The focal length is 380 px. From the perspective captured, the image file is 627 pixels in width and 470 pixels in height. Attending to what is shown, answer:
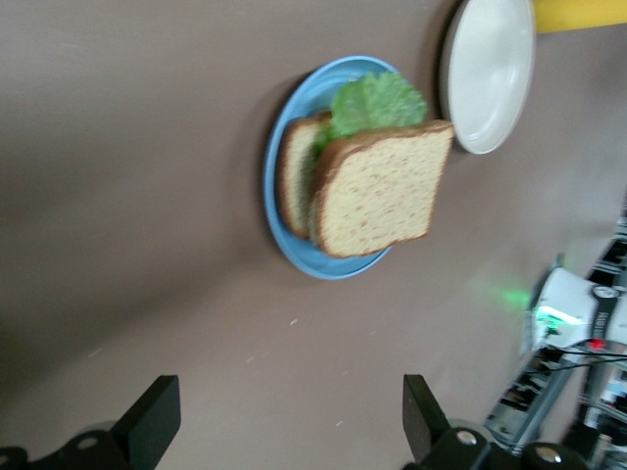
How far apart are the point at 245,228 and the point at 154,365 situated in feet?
0.417

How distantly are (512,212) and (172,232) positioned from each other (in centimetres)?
61.4

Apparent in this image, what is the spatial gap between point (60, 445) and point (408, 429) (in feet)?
0.823

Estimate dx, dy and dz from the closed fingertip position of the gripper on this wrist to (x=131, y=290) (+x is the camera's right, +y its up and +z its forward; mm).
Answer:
(-119, 26, 99)

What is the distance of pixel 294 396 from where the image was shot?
0.411 metres

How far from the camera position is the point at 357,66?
0.331 metres

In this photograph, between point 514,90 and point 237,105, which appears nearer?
point 237,105

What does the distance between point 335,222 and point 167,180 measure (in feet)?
0.424

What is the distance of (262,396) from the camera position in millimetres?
377

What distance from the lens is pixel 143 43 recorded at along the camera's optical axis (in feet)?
0.750

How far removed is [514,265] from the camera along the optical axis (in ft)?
2.485

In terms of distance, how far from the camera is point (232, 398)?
13.85 inches

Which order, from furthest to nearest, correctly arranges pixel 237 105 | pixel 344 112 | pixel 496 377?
1. pixel 496 377
2. pixel 344 112
3. pixel 237 105

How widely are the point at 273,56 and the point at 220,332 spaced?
0.228 metres

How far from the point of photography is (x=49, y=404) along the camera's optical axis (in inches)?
9.74

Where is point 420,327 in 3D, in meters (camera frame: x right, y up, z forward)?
(0.154, -0.131, 0.560)

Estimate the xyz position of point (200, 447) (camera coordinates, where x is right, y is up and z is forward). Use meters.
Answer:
(-0.106, -0.190, 0.342)

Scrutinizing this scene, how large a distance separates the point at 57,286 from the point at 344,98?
0.242 meters

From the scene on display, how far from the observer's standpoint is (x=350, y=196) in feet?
0.990

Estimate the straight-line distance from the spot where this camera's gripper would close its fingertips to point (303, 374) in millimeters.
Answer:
261

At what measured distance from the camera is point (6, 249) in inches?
8.29

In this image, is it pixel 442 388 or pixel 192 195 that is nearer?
pixel 192 195

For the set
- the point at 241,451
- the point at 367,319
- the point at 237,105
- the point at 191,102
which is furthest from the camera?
the point at 367,319

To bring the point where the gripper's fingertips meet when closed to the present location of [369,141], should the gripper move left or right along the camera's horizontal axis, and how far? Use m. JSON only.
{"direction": "right", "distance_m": 0.051}

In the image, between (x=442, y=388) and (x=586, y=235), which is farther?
(x=586, y=235)

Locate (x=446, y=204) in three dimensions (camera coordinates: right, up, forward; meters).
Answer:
(0.176, 0.048, 0.515)

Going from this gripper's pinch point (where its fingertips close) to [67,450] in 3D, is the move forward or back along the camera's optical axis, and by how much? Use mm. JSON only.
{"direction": "back", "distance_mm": 64}
